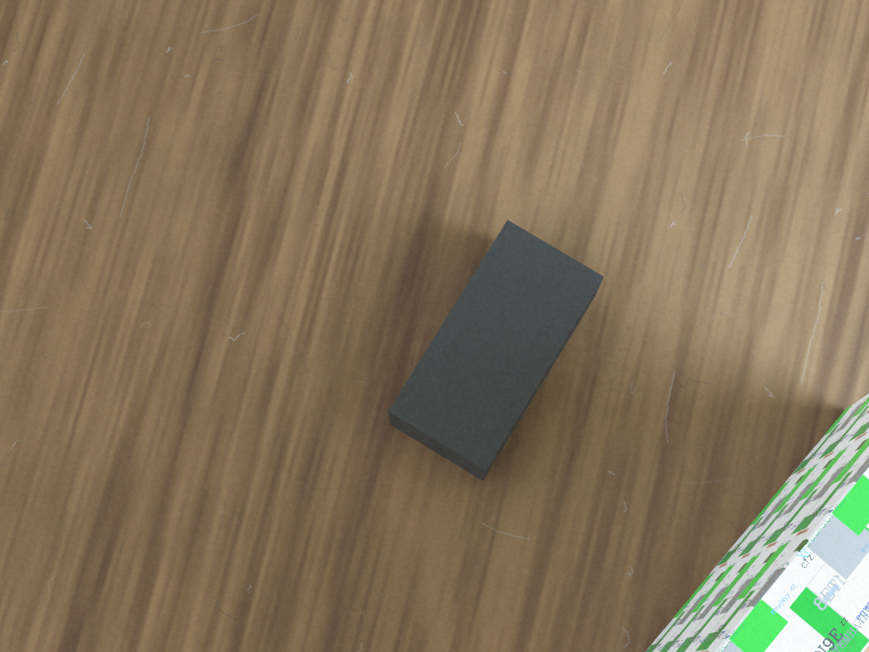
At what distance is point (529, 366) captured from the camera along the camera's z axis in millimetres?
757

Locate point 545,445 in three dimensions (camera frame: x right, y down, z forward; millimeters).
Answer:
(50, 53, 789)

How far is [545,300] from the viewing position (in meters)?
0.763

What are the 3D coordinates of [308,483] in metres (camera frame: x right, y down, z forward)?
(-0.056, 0.070, 0.785)

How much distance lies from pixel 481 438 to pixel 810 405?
15.6 centimetres

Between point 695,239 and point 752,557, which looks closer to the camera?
point 752,557

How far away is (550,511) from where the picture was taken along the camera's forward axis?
78.3 centimetres

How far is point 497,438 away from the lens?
2.463 feet

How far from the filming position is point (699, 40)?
828 millimetres

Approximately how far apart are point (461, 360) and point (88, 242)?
7.28 inches

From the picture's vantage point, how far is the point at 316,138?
81.7cm

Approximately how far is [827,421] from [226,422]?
0.887 feet

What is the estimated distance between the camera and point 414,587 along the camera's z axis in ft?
2.545

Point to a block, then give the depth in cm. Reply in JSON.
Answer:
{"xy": [494, 350], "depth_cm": 75.8}

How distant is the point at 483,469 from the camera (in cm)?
74.8

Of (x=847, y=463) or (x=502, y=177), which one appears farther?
(x=502, y=177)

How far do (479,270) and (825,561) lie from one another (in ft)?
0.804

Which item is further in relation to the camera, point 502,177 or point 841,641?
point 502,177
